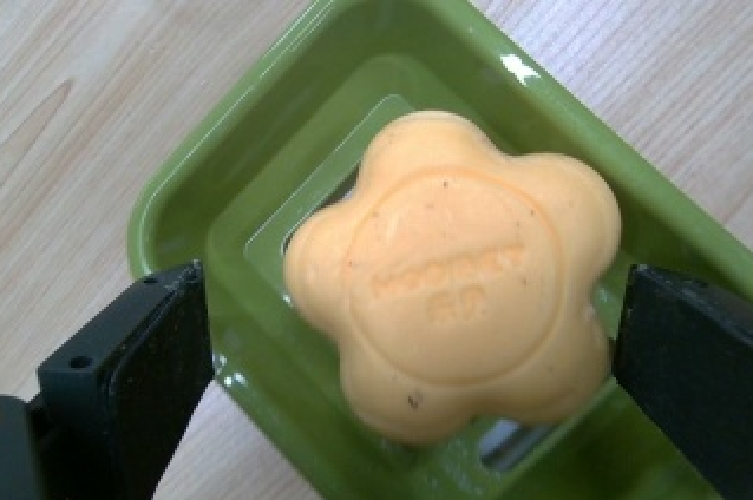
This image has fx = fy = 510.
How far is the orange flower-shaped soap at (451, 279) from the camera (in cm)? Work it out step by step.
Real size ≈ 4.9 cm
Edges: (283, 264), (594, 292)
Size in pixels = √((594 − 283)² + (292 − 264)²) = 312 px
Distance = focal length × real size ÷ size in pixels = 510 × 4.9 ÷ 312 = 8.0 cm
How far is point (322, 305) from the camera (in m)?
0.080
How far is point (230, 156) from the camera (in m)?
0.111
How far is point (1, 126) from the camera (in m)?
0.157
